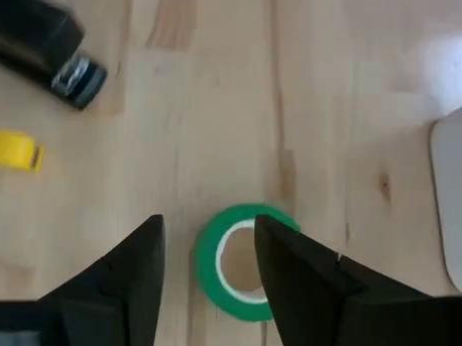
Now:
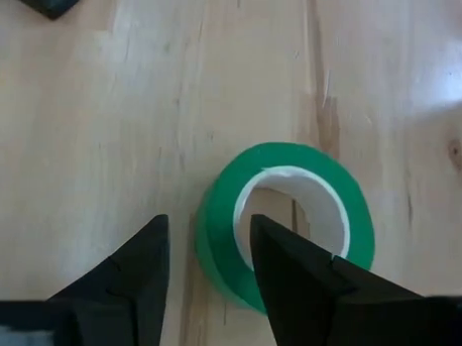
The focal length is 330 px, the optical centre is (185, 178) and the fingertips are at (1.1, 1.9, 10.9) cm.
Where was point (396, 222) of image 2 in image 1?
[337, 246]
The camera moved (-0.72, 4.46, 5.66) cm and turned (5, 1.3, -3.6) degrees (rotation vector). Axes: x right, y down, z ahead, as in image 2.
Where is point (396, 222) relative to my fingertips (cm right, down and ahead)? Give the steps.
Match in image 1: (337, 246)
Lens distortion: small
With the camera's turn undone = (337, 246) rotated by (-5, -1.3, 3.6) degrees = (326, 285)
Parallax in x = 326 - 396 = -70 px
Pixels from centre = 326 - 185 = 141 px
Depth = (focal length × move right - pixels from centre × move ahead) / parallax = (330 × (-0.72) - 141 × 5.66) / (-70) = (-237.6 - 798.06) / (-70) = -1035.66 / (-70) = 14.8 cm
Right of the camera ≈ 9.6 cm
Down from the camera ≈ 2.0 cm
Offset = (right, down, depth) - fingertips = (9.6, 2.0, 14.8) - (1.1, 1.9, 10.9) = (8.5, 0.1, 3.9) cm
Between the fingers? no
